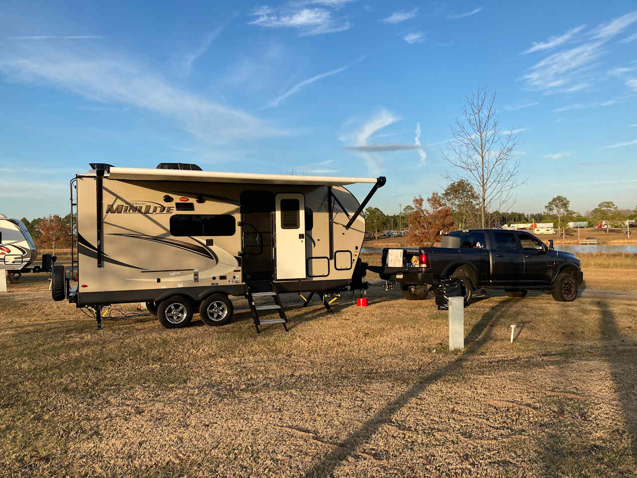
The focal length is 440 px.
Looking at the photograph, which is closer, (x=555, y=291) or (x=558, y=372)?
(x=558, y=372)

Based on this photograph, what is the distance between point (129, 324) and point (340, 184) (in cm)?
528

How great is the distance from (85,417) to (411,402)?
3364mm

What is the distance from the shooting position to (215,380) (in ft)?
18.5

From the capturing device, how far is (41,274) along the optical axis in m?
21.9

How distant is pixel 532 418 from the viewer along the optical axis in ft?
13.9

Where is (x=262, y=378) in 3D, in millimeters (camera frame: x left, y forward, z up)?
(726, 5684, -1803)

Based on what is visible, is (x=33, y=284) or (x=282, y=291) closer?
(x=282, y=291)

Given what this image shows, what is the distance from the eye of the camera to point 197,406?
471 centimetres

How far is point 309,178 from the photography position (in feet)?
28.2

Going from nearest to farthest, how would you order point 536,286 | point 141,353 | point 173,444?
point 173,444
point 141,353
point 536,286

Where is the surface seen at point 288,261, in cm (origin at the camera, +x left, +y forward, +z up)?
(64, 931, -48)

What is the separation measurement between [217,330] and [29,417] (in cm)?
416

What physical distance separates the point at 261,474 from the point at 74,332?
6.47 meters

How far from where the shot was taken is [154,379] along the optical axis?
5656 millimetres

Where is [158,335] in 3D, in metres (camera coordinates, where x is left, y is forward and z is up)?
(2.94, 8.03, -1.76)

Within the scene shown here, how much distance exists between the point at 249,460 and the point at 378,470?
3.40ft

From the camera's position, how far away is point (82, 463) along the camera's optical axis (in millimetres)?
3508

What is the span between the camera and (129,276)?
829 cm

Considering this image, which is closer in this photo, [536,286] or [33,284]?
[536,286]

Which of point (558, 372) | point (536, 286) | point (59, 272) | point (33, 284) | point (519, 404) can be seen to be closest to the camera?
point (519, 404)

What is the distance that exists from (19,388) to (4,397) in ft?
0.95

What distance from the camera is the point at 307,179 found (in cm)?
864
